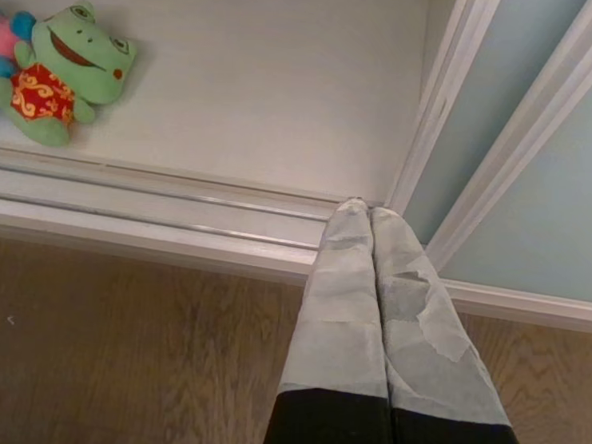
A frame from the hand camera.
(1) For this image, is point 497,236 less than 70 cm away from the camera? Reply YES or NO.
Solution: YES
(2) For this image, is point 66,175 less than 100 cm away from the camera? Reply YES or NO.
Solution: YES
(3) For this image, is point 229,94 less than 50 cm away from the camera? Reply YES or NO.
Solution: NO
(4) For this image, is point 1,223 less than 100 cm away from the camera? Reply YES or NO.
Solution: YES
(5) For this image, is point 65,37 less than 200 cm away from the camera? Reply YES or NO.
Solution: YES
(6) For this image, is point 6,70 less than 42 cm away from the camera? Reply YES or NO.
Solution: NO
